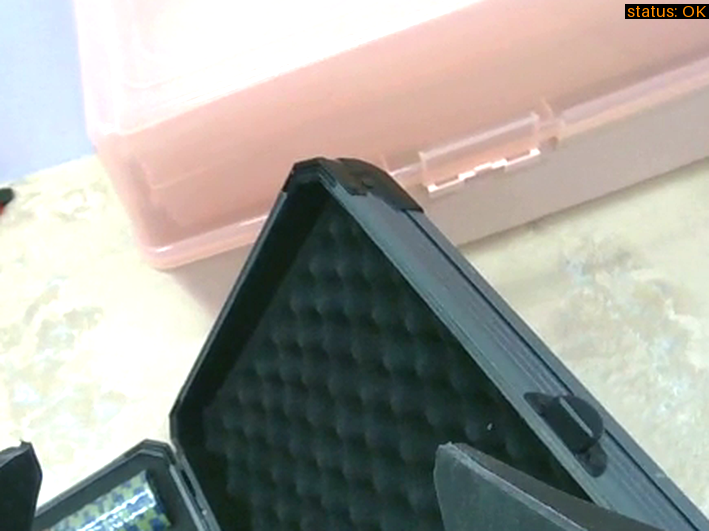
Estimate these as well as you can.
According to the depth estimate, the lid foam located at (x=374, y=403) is 33.0 cm from the camera.
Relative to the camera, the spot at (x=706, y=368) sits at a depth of 45.9 cm.
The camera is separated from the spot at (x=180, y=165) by 38.4 cm.
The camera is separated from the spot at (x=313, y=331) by 35.6 cm.
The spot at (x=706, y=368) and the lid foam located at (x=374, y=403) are 23.9 cm apart.
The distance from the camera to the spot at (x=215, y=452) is 41.5 cm.
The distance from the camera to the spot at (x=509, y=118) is 42.2 cm.
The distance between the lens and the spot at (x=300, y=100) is 37.5 cm.
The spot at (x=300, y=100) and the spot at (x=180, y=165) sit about 7.5 cm from each other.
